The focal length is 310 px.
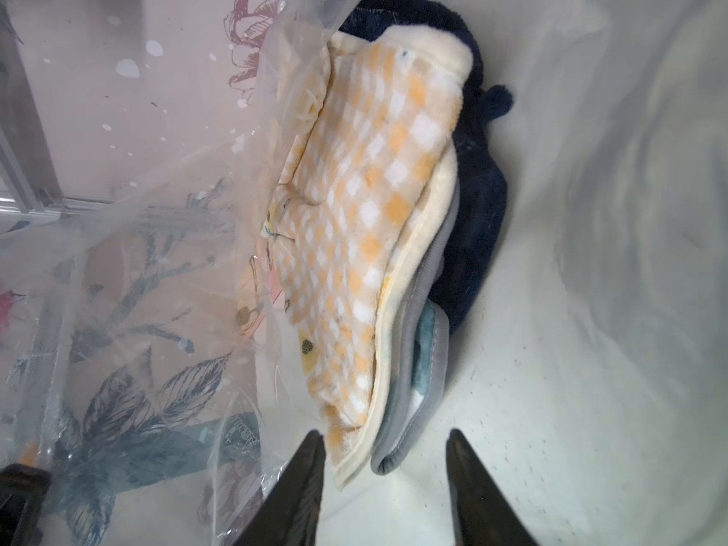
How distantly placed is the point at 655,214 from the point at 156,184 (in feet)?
2.849

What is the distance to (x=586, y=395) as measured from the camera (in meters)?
0.136

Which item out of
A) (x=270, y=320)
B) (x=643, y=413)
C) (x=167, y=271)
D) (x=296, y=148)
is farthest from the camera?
(x=167, y=271)

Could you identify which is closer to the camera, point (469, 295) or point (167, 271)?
point (469, 295)

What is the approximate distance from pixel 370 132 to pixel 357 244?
0.061 metres

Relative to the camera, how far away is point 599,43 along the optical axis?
13.4 cm

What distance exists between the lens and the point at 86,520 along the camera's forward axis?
55.1cm

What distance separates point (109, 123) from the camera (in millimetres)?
590

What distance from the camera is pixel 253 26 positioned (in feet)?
1.624

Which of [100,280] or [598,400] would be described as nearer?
[598,400]

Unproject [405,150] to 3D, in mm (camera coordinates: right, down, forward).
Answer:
(21, -56, 149)

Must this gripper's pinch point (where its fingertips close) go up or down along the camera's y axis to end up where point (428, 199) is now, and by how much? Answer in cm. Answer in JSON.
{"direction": "up", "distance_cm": 8.4}

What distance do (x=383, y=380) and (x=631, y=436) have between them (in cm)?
12.0

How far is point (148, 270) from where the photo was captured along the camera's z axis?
2.448 ft

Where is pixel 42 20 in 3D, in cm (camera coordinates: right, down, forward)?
(-45.2, -33.3, 45.2)

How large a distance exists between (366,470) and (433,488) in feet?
0.311

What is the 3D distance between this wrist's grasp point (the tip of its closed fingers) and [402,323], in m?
0.084

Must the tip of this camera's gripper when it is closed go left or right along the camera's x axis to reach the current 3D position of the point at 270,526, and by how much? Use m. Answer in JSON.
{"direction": "left", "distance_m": 0.024}

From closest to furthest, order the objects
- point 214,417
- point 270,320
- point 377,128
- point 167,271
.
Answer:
1. point 377,128
2. point 270,320
3. point 214,417
4. point 167,271

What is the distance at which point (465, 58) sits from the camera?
0.407ft

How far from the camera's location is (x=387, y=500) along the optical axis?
263mm

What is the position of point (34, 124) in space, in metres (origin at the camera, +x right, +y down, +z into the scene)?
(-0.576, -0.243, 0.563)

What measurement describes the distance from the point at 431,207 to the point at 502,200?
0.042 meters

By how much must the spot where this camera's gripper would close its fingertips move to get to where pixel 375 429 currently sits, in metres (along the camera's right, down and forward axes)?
(0.003, 0.048, 0.111)

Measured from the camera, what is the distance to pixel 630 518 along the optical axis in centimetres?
12.1

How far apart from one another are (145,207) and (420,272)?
2.754ft

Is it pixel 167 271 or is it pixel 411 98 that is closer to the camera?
pixel 411 98
